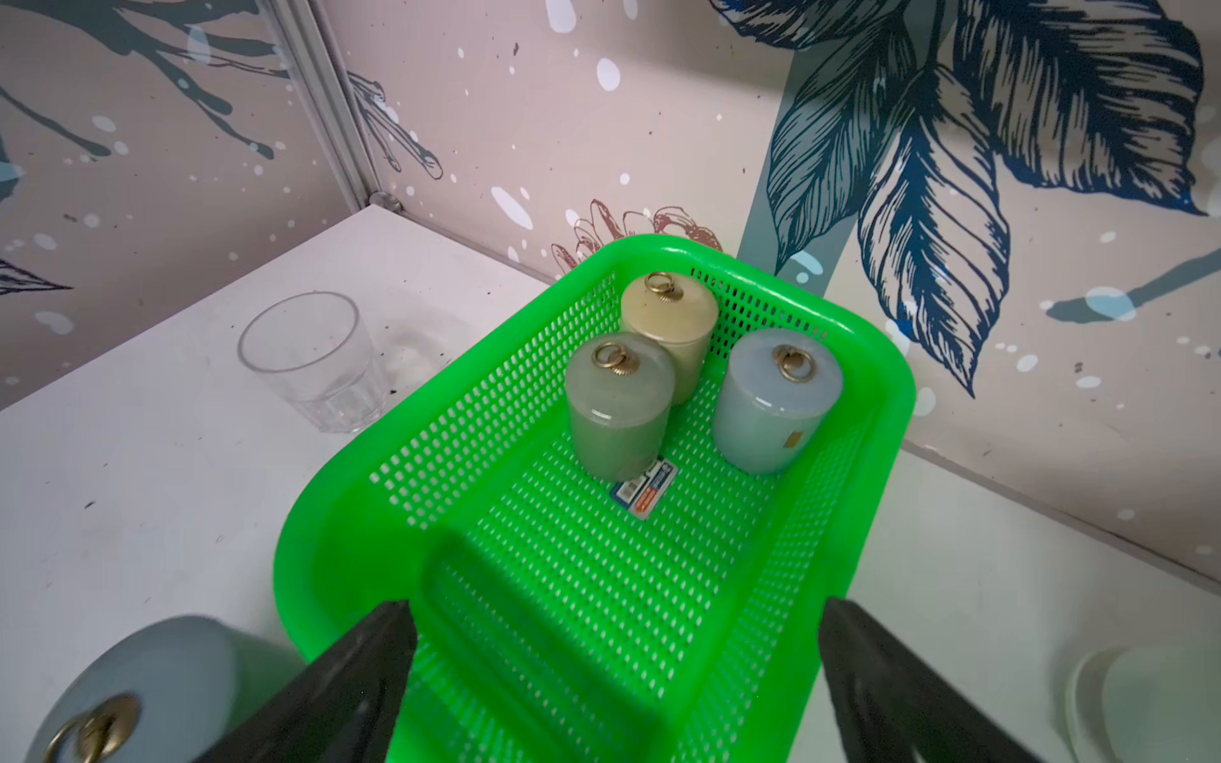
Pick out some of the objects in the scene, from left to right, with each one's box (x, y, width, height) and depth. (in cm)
clear plastic cup: [238, 292, 151, 141], 37.4 cm
green plastic basket: [274, 235, 640, 528], 28.6 cm
pastel lidded canister: [565, 333, 110, 148], 29.2 cm
pastel lidded canister: [621, 272, 98, 132], 33.8 cm
pastel lidded canister: [713, 328, 131, 146], 29.8 cm

